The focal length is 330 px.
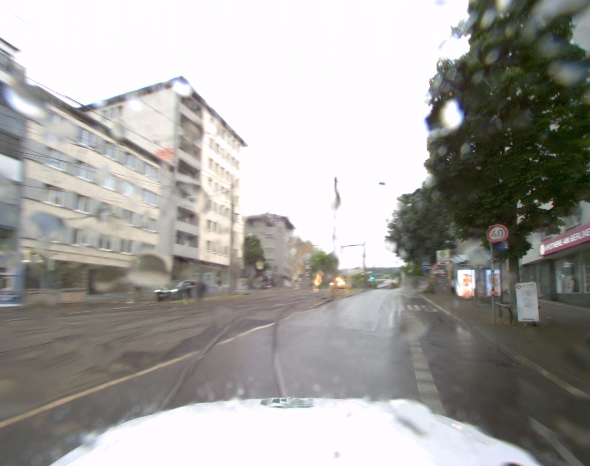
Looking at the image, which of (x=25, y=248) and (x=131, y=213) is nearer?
(x=25, y=248)

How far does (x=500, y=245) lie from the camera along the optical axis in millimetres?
12863

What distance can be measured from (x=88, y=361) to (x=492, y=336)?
9123 mm

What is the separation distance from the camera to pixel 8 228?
20938mm

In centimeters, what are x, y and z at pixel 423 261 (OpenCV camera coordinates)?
(1563, 354, 4052)

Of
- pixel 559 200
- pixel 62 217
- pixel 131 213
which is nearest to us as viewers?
pixel 559 200

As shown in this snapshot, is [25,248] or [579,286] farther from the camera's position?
[25,248]

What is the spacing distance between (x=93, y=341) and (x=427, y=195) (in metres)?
12.2

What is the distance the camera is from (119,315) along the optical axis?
13.2 metres

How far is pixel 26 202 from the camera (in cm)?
2211

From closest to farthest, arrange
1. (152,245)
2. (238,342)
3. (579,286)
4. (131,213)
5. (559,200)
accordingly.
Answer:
1. (238,342)
2. (559,200)
3. (579,286)
4. (131,213)
5. (152,245)

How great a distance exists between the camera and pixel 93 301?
2413 centimetres

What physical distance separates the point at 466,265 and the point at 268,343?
18.4m

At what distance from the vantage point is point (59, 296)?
67.8 ft

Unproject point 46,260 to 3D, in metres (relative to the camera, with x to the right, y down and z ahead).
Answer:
(-16.14, 1.78, 20.46)

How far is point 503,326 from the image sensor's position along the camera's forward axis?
9.85 meters

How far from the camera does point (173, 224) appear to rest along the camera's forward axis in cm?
3656

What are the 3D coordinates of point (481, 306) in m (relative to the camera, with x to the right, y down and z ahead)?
(9.04, 3.61, 15.98)

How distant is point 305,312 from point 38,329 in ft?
31.3

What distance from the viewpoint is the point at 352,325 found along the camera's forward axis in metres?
10.5

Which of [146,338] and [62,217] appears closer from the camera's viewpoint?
[146,338]

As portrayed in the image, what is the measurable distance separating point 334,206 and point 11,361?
951 inches

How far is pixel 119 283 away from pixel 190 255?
8.93m
